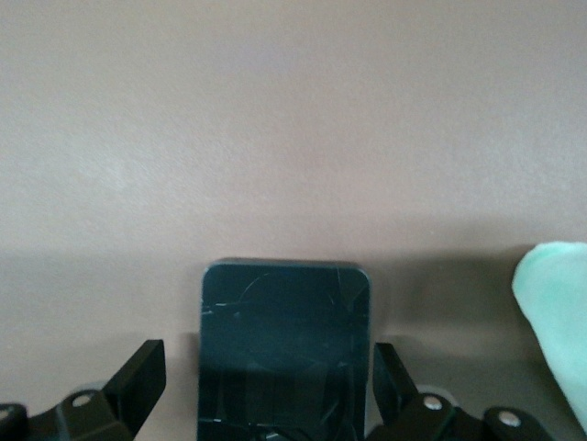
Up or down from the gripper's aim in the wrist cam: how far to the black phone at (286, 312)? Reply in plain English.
In the wrist view, the vertical jog that puts the tool tip in line with the black phone at (286, 312) is 2.1 centimetres up.
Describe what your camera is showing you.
I see a plain, pale surface with a dark, glossy, scratched rectangular object with rounded corners at the bottom centre. Black gripper parts with round fasteners sit on either side of it. A mint-green object is partly visible at the right edge.
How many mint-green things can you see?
There is one mint-green thing in view.
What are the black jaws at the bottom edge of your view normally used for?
Gripping and holding objects.
